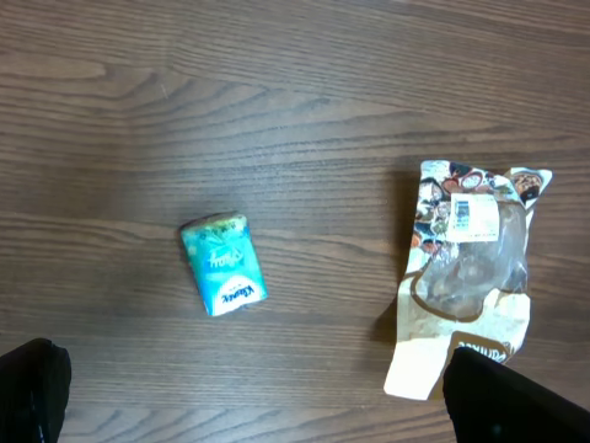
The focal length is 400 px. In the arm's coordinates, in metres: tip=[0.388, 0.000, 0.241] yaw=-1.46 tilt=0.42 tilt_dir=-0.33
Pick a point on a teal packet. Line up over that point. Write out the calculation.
Teal packet: pixel (218, 241)
Spot straight below the gripper: (199, 245)
Offset right in the picture ≈ 0.013 m
Offset up in the picture ≈ 0.004 m
Picture right, in the arm's axes = (cos(yaw), sin(yaw)) = (cos(-1.46), sin(-1.46)) = (0.111, -0.994)
Picture up, in the arm's axes = (-sin(yaw), cos(yaw)) = (0.994, 0.111)
Move = offset right × picture right + offset up × picture up = 0.013 × (0.111, -0.994) + 0.004 × (0.994, 0.111) = (0.005, -0.012) m
Target = tip + move = (0.388, 0.000) + (0.005, -0.012) = (0.393, -0.012) m
Length of the move = √(0.005² + (-0.012)²) = 0.013 m
Already lined up (within 0.02 m)? 0.013 < 0.02, so yes
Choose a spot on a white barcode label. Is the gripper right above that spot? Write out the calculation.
White barcode label: pixel (475, 217)
Spot straight below the gripper: (199, 245)
Offset right in the picture ≈ 0.219 m
Offset up in the picture ≈ 0.023 m
Picture right, in the arm's axes = (cos(yaw), sin(yaw)) = (cos(-1.46), sin(-1.46)) = (0.111, -0.994)
Picture up, in the arm's axes = (-sin(yaw), cos(yaw)) = (0.994, 0.111)
Move = offset right × picture right + offset up × picture up = 0.219 × (0.111, -0.994) + 0.023 × (0.994, 0.111) = (0.047, -0.215) m
Target = tip + move = (0.388, 0.000) + (0.047, -0.215) = (0.435, -0.215) m
Length of the move = √(0.047² + (-0.215)²) = 0.220 m
Lined up (within 0.02 m)? 0.220 ≥ 0.02, so no
